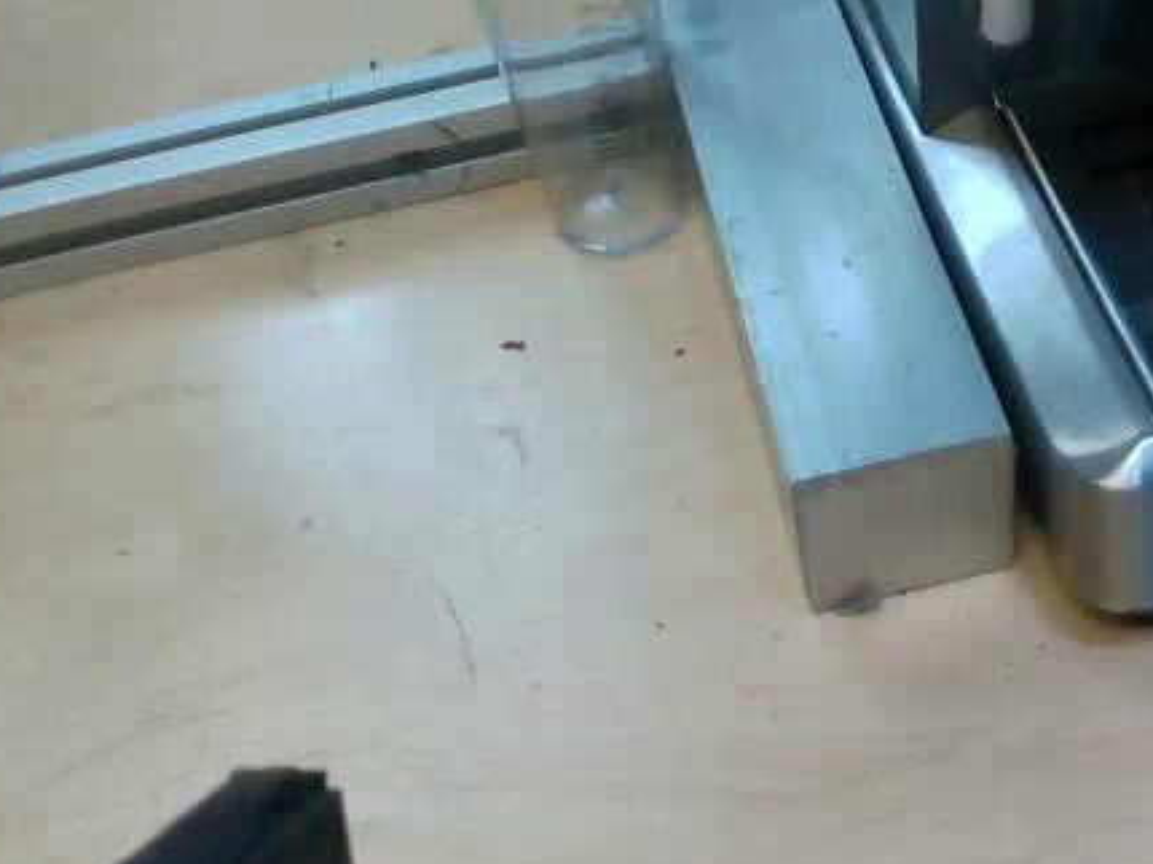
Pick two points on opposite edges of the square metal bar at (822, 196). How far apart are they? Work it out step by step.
True size ≈ 5.0 cm
Endpoints: (714, 226), (903, 175)
Apparent size = √((903 − 714)² + (226 − 175)²) = 196 px
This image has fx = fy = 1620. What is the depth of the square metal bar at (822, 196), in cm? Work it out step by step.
Depth = focal length × true size / apparent size = 1620 × 5.0 / 196 = 41.3 cm
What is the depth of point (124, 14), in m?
0.57
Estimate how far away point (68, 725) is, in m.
0.40
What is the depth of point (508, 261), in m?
0.48
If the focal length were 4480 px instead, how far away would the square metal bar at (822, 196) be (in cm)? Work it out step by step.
Depth = focal length × true size / apparent size = 4480 × 5.0 / 196 = 114.3 cm
